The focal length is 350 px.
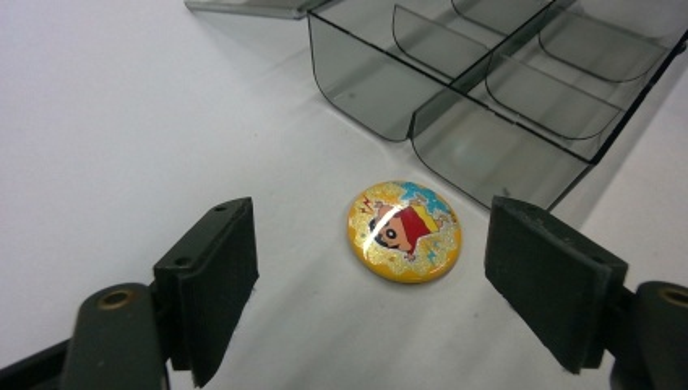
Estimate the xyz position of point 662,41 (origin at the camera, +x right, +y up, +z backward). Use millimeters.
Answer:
(192, 92, -210)

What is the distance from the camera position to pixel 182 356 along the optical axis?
6.0 cm

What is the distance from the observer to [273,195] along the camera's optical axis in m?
0.149

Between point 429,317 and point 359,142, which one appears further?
point 359,142

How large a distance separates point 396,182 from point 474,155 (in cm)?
3.3

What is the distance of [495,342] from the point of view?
11.6 centimetres

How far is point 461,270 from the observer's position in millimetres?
131

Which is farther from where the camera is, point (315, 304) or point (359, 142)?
point (359, 142)

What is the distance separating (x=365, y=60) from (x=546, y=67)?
120 mm

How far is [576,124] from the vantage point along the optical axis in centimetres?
15.8

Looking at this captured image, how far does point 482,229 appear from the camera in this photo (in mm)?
140

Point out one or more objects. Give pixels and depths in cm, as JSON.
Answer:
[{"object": "yellow cartoon badge", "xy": [404, 233], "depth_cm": 13.2}, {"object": "white worktop", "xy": [122, 122], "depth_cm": 17.3}]

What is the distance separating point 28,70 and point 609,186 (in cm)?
30.2

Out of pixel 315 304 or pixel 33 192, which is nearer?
pixel 315 304

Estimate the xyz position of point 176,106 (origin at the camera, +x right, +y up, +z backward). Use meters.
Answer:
(-0.086, 0.046, -0.180)

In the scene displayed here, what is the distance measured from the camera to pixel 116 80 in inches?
7.51

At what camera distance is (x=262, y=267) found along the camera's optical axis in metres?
0.130

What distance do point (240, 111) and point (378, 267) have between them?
0.108m
